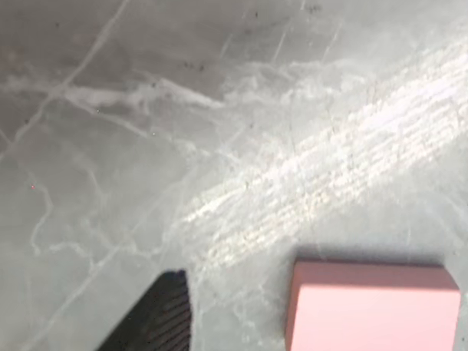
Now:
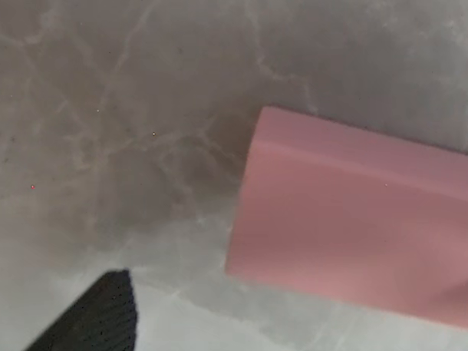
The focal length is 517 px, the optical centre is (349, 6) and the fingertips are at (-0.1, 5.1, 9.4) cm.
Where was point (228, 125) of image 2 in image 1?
[275, 278]
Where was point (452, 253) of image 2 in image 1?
[412, 326]
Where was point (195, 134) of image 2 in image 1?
[256, 287]
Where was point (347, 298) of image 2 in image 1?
out of view
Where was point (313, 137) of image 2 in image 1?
[330, 272]
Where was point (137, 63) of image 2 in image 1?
[220, 251]
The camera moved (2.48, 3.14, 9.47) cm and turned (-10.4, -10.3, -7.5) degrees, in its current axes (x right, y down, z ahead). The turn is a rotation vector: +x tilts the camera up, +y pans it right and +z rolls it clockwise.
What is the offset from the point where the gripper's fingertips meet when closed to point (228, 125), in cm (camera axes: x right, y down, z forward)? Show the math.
Same point in image 1: (275, 278)
Lens distortion: small
With the camera's turn undone = (275, 278) rotated by (10.4, 10.3, 7.5) degrees = (344, 160)
Disparity in x = 344 − 228 = 116 px
Pixels from centre = 344 − 349 = -5 px
Depth = (focal length × move right − pixels from centre × move ahead) ÷ disparity = (517 × 2.48 − (-5) × 9.47) ÷ 116 = (1282.16 − (-47.35)) ÷ 116 = 1329.51 ÷ 116 = 11.5 cm
Right of the camera = (x − centre x) × depth ÷ focal length = (228 − 349) × 11.5 ÷ 517 = -2.7 cm
Down from the camera = (y − centre y) × depth ÷ focal length = (125 − 6) × 11.5 ÷ 517 = 2.6 cm
Offset = (right, down, depth) − fingertips = (-2.7, 2.6, 11.5) − (-0.1, 5.1, 9.4) = (-2.6, -2.5, 2.1) cm
Is that point where the fingertips would close? no
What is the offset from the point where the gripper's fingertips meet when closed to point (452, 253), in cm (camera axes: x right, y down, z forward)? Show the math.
Same point in image 1: (412, 326)
Lens distortion: small, but non-square pixels can throw off triangulation
Depth by eye ≈ 10.2 cm
Right of the camera ≈ 2.0 cm
Down from the camera ≈ 4.6 cm
Offset = (right, down, depth) − fingertips = (2.0, 4.6, 10.2) − (-0.1, 5.1, 9.4) = (2.1, -0.5, 0.8) cm
Is that point where the fingertips would close? maybe
